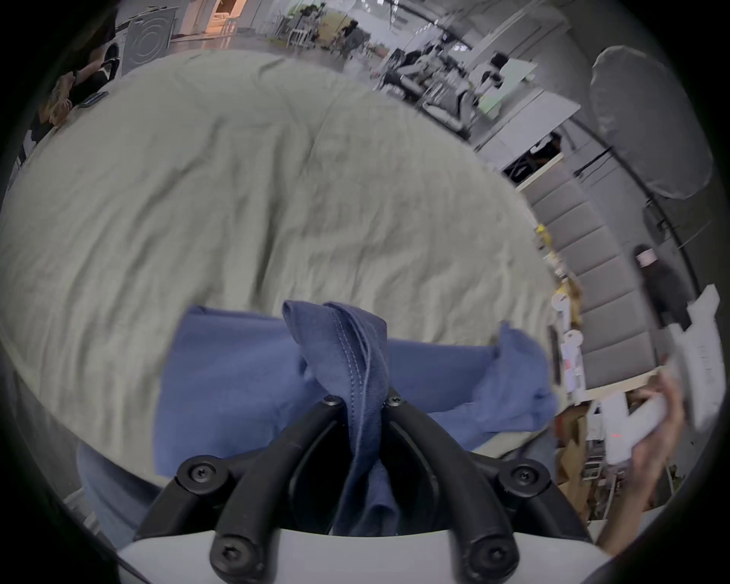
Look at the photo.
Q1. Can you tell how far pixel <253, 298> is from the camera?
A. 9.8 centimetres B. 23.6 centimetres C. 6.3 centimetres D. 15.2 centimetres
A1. D. 15.2 centimetres

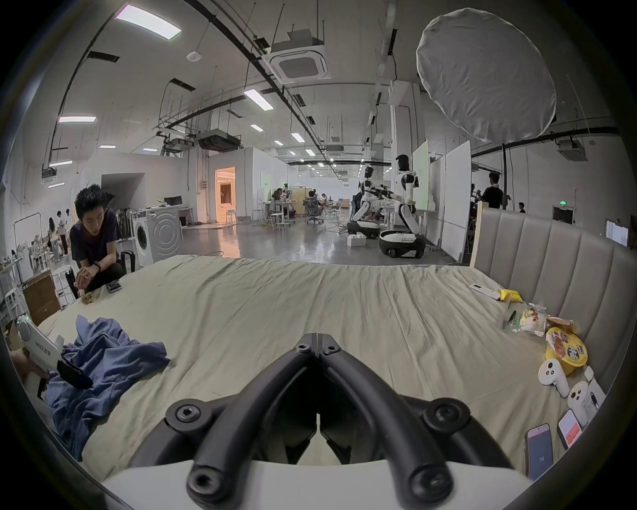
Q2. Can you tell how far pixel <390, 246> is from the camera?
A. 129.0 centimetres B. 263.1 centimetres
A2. B. 263.1 centimetres

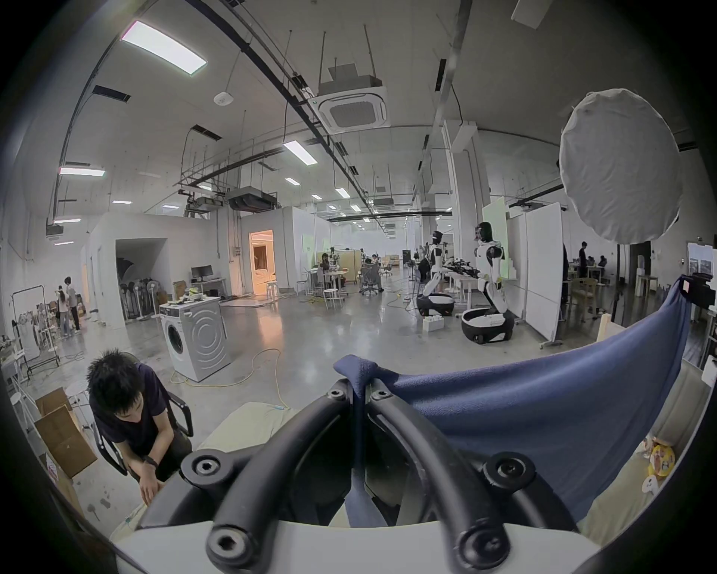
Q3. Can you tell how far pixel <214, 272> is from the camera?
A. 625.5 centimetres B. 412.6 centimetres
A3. A. 625.5 centimetres

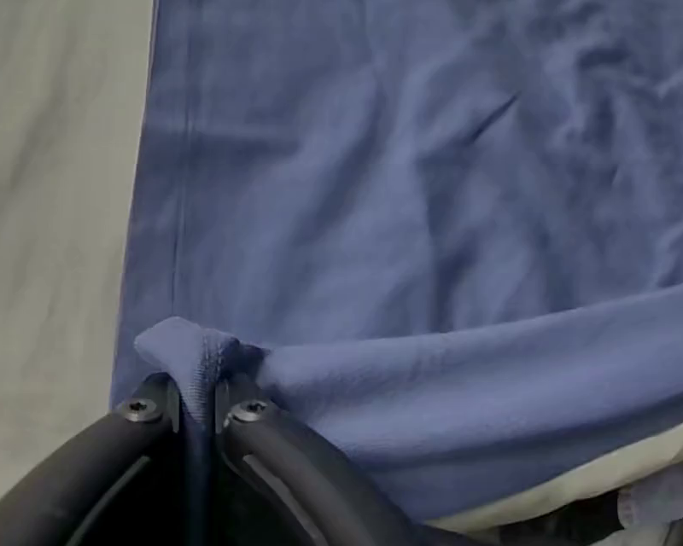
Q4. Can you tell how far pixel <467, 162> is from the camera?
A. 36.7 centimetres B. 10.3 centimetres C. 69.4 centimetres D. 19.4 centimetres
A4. D. 19.4 centimetres

